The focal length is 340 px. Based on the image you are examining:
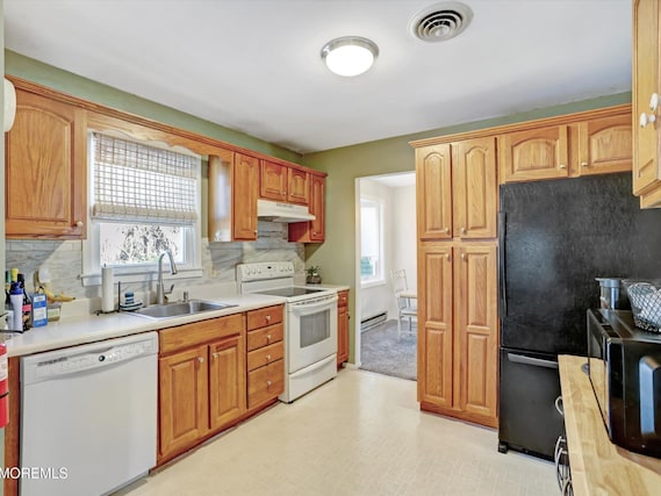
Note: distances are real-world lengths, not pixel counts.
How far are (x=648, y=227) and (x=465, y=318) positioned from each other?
1.23m

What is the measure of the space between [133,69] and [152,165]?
691 millimetres

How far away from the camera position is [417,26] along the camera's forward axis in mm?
1843

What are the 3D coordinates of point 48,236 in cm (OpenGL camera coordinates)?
(-160, 7, -191)

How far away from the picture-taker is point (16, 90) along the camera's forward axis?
69.7 inches

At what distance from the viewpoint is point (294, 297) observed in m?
3.12

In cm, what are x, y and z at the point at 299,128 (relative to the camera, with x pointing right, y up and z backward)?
(-32, 120, -343)

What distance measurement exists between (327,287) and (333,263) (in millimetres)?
414

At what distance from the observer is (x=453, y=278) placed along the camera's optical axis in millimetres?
2748

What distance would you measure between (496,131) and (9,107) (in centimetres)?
291

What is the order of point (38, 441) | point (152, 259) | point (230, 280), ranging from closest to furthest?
1. point (38, 441)
2. point (152, 259)
3. point (230, 280)

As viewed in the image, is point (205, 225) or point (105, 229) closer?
point (105, 229)

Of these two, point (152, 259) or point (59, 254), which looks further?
point (152, 259)

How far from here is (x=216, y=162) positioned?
3.08 metres

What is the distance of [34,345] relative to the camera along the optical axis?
1570mm

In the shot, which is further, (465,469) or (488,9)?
(465,469)

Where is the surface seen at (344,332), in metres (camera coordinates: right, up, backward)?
(0.15, -0.96, -3.90)

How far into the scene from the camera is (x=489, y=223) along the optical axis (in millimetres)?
2605

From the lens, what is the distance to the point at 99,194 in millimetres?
2361

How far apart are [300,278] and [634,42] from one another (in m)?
3.53

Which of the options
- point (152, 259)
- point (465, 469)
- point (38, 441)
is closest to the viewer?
point (38, 441)

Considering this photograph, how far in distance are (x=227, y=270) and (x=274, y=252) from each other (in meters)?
0.70

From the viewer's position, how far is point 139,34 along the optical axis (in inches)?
74.4
